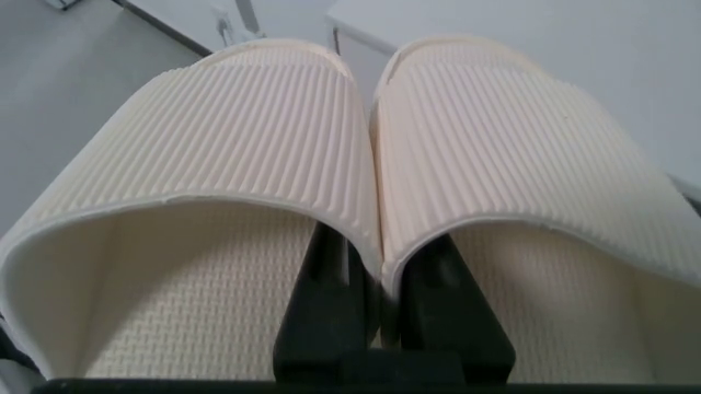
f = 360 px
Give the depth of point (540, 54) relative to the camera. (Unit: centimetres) Its depth is about 30.1 centimetres.
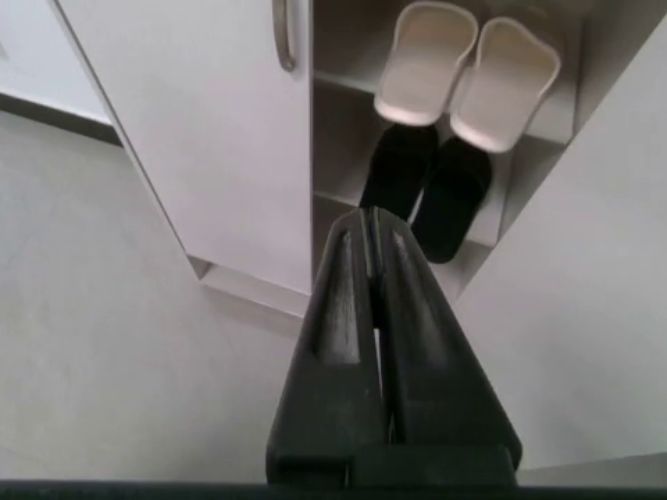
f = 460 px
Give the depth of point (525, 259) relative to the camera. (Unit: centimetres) Its depth is about 57.1 centimetres.
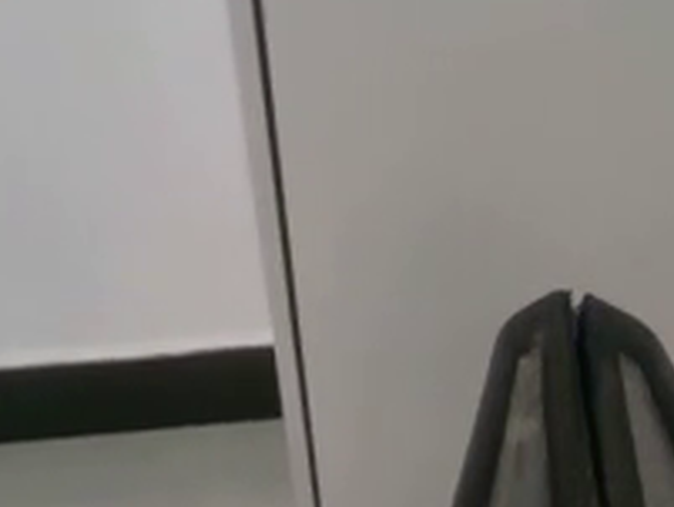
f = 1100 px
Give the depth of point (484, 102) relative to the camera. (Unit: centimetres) Its depth is about 52.4 centimetres.
